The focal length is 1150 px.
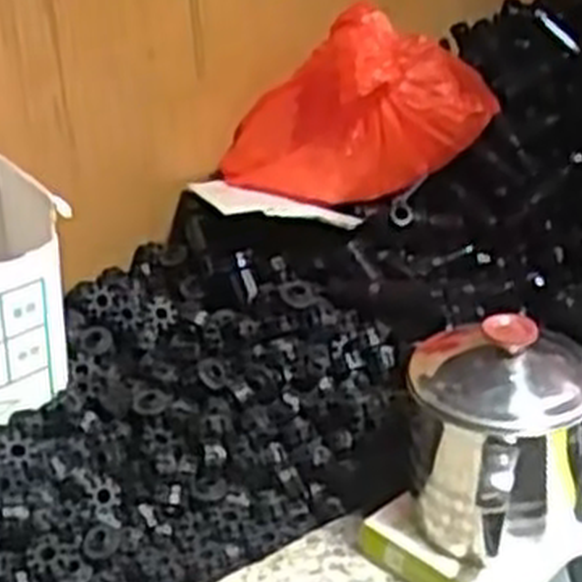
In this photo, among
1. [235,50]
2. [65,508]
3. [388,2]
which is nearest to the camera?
[65,508]

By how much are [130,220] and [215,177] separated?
6.2 cm

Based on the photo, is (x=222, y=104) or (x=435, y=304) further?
(x=222, y=104)

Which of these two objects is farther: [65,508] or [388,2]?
[388,2]

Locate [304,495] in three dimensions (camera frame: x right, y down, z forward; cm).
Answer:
(0.7, 10.3, 58.3)

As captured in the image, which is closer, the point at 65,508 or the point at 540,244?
the point at 65,508

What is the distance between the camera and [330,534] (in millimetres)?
561

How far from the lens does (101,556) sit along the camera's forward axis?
554 millimetres

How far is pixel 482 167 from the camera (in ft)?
2.45

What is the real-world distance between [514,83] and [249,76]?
7.50 inches

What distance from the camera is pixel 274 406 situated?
60.7 centimetres

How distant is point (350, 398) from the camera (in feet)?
1.98

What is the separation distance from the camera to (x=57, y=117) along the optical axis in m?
0.65

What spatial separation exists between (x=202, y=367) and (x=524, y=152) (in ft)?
0.88

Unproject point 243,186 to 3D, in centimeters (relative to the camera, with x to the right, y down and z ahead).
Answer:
(-2.9, -6.4, 71.0)

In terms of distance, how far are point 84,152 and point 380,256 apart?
184mm

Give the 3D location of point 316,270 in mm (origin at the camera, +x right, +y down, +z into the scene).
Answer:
(15, -12, 667)

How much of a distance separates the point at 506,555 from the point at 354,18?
29.3 centimetres

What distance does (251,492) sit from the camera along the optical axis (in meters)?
0.58

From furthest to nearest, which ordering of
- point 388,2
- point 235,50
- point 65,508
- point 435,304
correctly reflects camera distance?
point 388,2
point 235,50
point 435,304
point 65,508

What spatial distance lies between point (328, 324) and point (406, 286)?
47mm

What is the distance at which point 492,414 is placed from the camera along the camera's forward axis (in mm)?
474

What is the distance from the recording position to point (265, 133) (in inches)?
27.60
